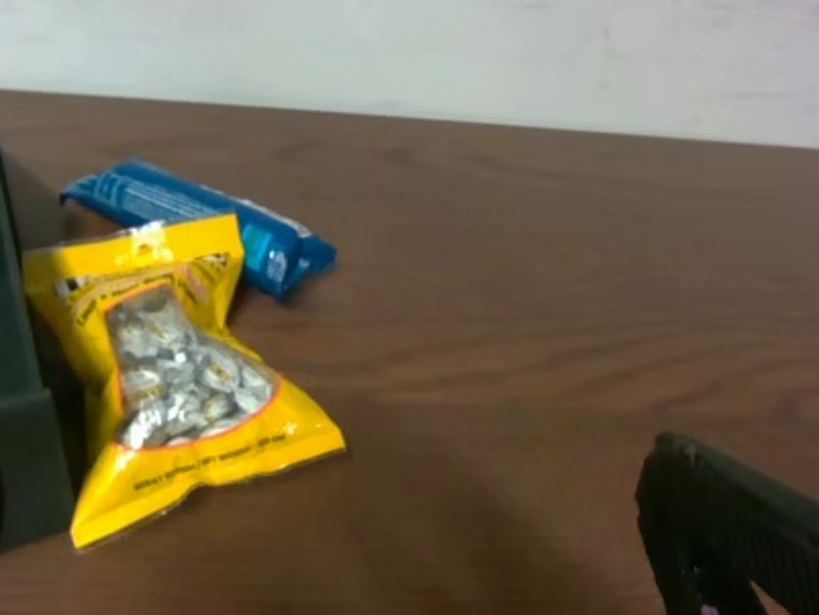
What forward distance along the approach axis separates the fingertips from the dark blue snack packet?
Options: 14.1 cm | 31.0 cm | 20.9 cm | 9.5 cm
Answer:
31.0 cm
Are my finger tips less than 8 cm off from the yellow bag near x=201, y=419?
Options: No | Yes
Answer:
No
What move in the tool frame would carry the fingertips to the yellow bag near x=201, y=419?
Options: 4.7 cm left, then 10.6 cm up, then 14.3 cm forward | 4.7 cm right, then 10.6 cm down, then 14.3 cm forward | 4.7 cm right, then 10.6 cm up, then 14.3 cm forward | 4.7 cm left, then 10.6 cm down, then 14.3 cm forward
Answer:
4.7 cm left, then 10.6 cm down, then 14.3 cm forward
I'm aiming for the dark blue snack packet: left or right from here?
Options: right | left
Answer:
left
